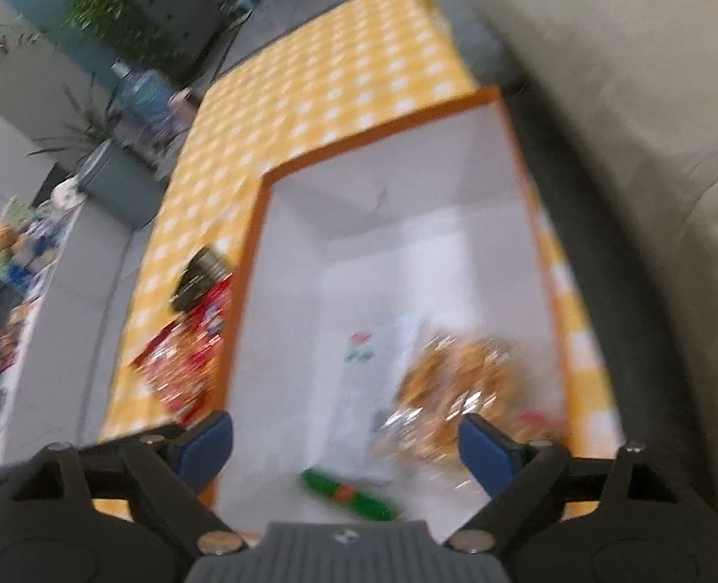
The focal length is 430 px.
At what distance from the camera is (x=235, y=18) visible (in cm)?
339.4

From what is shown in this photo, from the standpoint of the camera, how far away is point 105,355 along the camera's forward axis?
1.431 metres

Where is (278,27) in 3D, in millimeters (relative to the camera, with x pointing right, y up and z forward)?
(-535, 1826, 2523)

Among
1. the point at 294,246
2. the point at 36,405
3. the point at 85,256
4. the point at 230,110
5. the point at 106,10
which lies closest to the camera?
the point at 294,246

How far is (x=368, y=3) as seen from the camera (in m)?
0.808

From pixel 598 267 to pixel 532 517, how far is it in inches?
31.84

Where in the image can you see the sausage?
(351, 496)

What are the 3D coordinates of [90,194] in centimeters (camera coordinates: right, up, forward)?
(-117.8, 44.7, 160.2)

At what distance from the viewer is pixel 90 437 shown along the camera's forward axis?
1246 mm

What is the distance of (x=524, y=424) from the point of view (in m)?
0.240

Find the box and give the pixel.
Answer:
[478, 189]

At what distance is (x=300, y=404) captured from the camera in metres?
0.344

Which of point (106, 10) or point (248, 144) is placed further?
point (106, 10)

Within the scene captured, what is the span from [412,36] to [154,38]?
273.1cm

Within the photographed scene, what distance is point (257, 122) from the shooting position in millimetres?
715

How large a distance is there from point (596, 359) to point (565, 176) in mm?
749

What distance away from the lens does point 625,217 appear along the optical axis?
0.516 metres

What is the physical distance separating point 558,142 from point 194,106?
5.581ft
